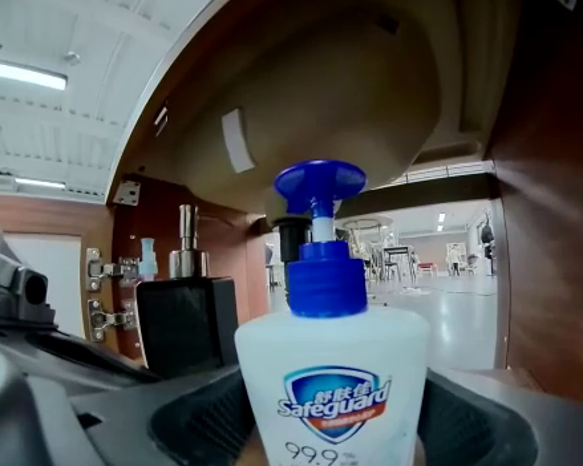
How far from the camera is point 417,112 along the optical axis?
0.528 ft

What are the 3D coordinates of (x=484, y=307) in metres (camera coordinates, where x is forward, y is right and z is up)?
(0.856, 1.220, -0.438)

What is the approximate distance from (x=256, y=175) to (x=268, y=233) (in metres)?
0.34

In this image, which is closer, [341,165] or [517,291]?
[341,165]

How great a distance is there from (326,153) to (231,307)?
16.2 cm

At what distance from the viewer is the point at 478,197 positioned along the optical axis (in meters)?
0.25

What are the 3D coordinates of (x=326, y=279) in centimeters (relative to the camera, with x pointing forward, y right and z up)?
(5.8, 1.0, -1.4)

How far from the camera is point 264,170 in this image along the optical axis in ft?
0.70

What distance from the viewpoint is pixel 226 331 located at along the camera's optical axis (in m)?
0.14

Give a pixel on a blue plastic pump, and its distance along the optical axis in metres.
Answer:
[320, 233], 0.069 metres

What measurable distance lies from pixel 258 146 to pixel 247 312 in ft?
1.36

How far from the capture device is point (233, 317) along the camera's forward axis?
15.4cm

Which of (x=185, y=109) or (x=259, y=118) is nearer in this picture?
(x=259, y=118)

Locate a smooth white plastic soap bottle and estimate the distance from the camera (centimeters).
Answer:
(331, 413), 4.4 centimeters

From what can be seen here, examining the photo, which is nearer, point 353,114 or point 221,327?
point 221,327

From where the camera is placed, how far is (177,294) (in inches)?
5.03

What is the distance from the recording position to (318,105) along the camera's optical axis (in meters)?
0.16

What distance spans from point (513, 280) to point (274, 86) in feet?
1.19

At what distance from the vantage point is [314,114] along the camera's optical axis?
0.16m
